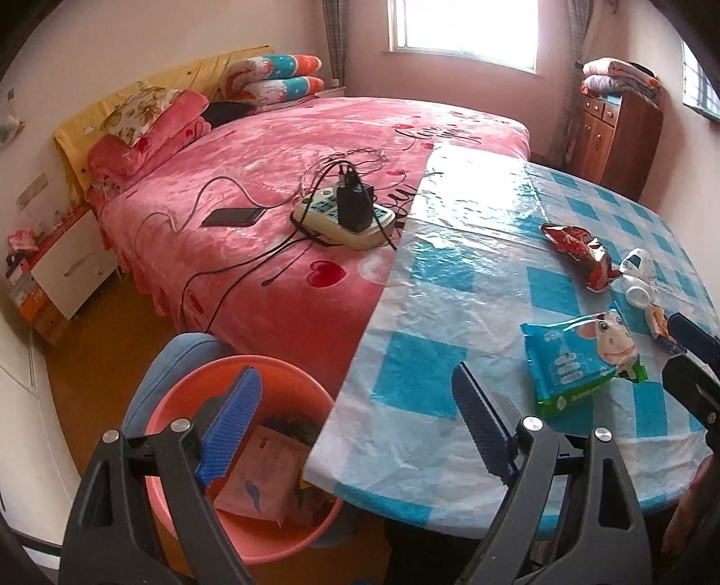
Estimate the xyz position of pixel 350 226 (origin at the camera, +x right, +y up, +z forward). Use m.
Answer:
(-0.008, 0.103, 0.405)

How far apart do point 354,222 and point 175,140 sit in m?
1.350

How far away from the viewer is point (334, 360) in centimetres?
32.4

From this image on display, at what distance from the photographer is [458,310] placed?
210mm

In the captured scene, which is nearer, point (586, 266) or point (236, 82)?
point (586, 266)

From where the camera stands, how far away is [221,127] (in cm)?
131.6

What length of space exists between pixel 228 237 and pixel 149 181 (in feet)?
2.886

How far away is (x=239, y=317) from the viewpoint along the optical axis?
0.396m

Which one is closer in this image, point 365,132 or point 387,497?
point 387,497

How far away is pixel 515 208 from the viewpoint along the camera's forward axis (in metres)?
0.314

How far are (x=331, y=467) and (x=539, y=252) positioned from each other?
11.28 inches

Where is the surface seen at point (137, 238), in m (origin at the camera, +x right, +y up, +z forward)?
(-0.643, 0.164, 0.610)

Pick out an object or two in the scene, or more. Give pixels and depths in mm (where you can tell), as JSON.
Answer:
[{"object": "power strip", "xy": [362, 238], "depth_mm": 409}, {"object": "pink bed", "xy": [279, 189], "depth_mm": 607}, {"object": "pink bin", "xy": [189, 396], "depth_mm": 250}, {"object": "phone", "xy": [234, 217], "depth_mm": 527}, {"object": "wooden cabinet", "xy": [619, 135]}, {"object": "blue stool", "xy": [180, 356], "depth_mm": 318}]

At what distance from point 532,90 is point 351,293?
2.668 meters

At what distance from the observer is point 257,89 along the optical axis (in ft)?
4.582

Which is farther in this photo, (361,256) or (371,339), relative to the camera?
(361,256)

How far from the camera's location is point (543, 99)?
60.62 inches

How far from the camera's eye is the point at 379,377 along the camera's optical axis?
0.177 metres
